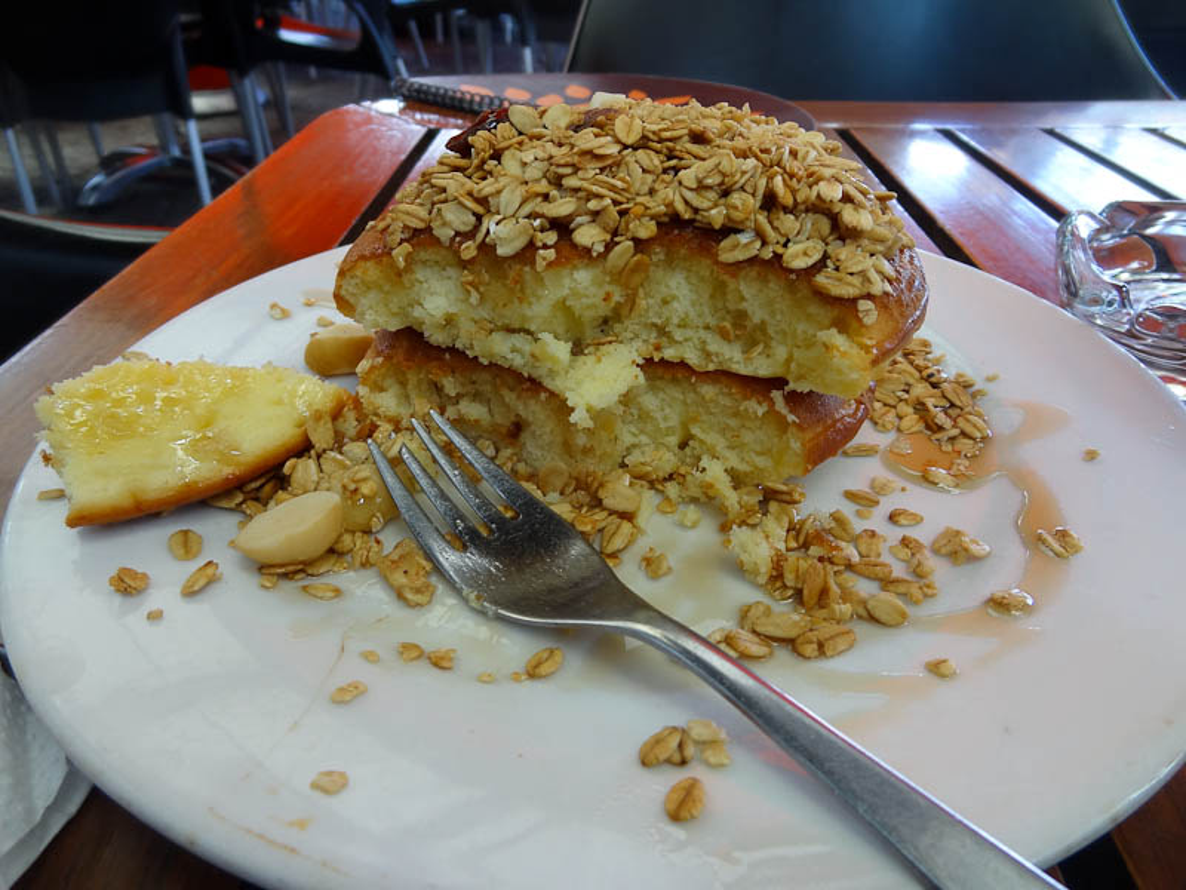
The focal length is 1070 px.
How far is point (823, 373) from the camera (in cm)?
23.1
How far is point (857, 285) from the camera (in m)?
0.221
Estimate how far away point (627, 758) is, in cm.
17.6
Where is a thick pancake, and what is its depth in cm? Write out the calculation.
Location: (642, 252)
Endpoints: (358, 244), (918, 261)
Apparent size = sqrt((918 - 358)**2 + (261 - 244)**2) = 560 px
Real size ~ 12.4 cm
Distance = focal length * real size / apparent size = 1070 * 12.4 / 560 = 23.7 cm
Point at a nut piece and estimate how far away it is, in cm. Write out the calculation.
Location: (292, 530)
Endpoints: (239, 551), (341, 511)
Apparent size = sqrt((341 - 239)**2 + (551 - 511)**2) = 110 px
Real size ~ 2.2 cm
Distance = focal length * real size / apparent size = 1070 * 2.2 / 110 = 21.4 cm
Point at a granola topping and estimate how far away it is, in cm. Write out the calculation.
Location: (657, 186)
Endpoints: (421, 177), (902, 226)
Apparent size = sqrt((902 - 421)**2 + (226 - 177)**2) = 483 px
Real size ~ 10.5 cm
Distance = focal length * real size / apparent size = 1070 * 10.5 / 483 = 23.3 cm
